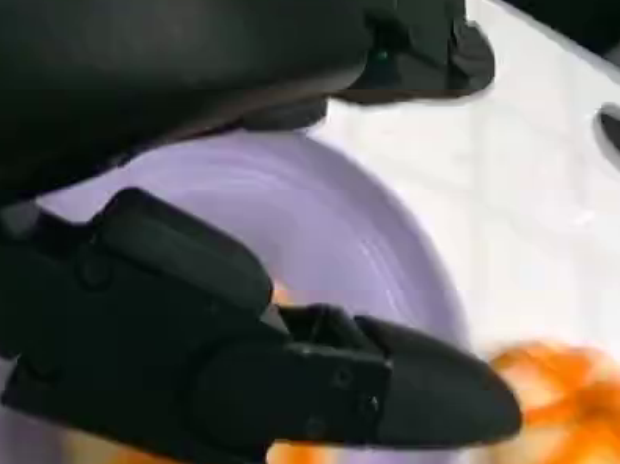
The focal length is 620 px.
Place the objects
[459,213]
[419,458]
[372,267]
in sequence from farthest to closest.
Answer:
[459,213], [372,267], [419,458]

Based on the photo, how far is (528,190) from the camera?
15.95 inches

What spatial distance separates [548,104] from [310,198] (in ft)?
0.857

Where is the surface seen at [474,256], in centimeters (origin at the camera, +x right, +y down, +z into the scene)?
(9.6, 1.4, 35.4)

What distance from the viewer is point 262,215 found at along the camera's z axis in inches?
11.47

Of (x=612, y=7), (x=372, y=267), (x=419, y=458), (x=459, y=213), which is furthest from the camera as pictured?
(x=612, y=7)

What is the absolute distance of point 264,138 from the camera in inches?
11.34

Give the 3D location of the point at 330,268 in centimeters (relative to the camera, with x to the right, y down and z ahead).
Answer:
(1.0, 1.8, 29.8)

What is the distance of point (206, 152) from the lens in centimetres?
28.1

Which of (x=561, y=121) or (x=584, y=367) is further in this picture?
(x=561, y=121)

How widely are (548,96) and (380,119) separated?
0.181 m

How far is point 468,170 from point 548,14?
38.4cm

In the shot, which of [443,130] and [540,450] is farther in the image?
[443,130]

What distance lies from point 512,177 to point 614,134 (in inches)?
6.13

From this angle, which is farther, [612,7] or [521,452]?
[612,7]

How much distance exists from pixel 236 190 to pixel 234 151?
0.018 metres

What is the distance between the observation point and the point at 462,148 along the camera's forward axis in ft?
1.286

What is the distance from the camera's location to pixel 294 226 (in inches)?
11.68

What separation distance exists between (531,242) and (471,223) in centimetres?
4.9

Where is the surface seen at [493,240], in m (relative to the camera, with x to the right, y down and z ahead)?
(0.111, 0.005, 0.366)

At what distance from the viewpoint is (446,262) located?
34.1 centimetres

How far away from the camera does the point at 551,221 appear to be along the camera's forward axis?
403 mm

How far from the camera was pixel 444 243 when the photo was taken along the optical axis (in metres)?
0.347
